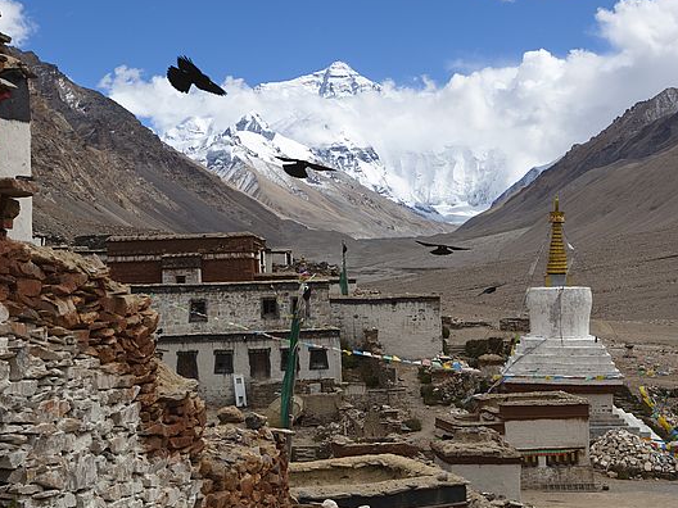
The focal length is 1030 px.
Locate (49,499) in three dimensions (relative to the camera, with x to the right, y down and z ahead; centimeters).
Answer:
(-166, 140, 596)

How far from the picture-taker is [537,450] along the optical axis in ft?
68.0

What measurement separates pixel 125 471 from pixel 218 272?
27.0m

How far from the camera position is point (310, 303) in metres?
31.3

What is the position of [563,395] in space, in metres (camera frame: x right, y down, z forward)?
(4.76, 3.01, 22.13)

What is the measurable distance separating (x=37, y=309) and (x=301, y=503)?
177 inches

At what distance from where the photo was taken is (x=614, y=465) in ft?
75.4

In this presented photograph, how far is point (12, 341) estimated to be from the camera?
230 inches

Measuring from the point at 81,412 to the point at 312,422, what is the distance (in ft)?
66.8

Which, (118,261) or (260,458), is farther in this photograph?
(118,261)

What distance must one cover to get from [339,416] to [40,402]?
20.2 metres

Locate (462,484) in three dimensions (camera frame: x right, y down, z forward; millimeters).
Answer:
(1378, 2560, 11626)

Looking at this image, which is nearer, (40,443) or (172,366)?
(40,443)

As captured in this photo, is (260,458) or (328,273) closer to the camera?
(260,458)

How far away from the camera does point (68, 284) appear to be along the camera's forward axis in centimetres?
623

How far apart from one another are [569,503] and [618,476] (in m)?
4.26

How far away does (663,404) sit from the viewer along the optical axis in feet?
101

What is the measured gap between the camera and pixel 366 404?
88.8 feet

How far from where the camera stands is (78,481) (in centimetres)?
620

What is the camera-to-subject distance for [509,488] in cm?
1593

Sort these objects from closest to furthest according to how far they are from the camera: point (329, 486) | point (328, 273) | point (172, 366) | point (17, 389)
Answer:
point (17, 389) < point (329, 486) < point (172, 366) < point (328, 273)

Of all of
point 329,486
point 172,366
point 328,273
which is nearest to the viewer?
point 329,486

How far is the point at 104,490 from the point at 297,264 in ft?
161
